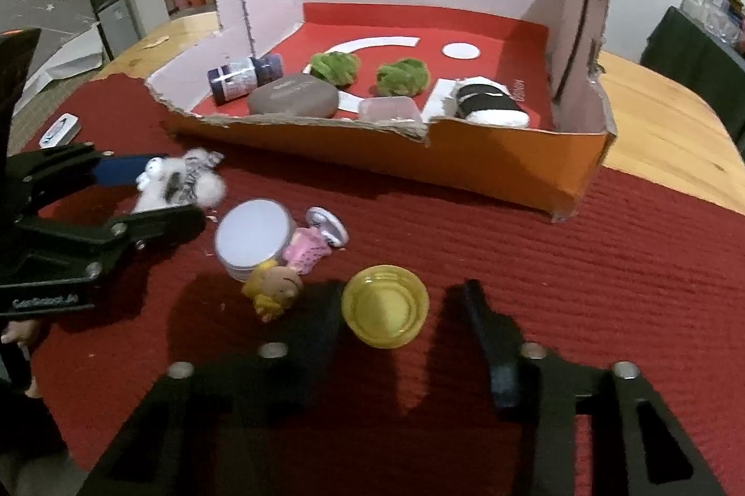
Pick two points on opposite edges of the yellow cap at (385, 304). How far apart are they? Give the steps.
Actual span ≈ 3.0 cm
Edge pixels: (385, 264), (385, 349)
Apparent span = 349 − 264 = 85 px
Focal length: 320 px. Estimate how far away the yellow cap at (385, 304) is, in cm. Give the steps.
Distance from the camera = focal length × actual span / apparent span = 320 × 3.0 / 85 = 11.3 cm
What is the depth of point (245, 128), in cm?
13.6
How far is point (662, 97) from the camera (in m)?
0.252
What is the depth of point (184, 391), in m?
0.056
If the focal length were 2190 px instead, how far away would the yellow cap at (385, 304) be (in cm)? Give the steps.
Distance from the camera = focal length × actual span / apparent span = 2190 × 3.0 / 85 = 77.3 cm
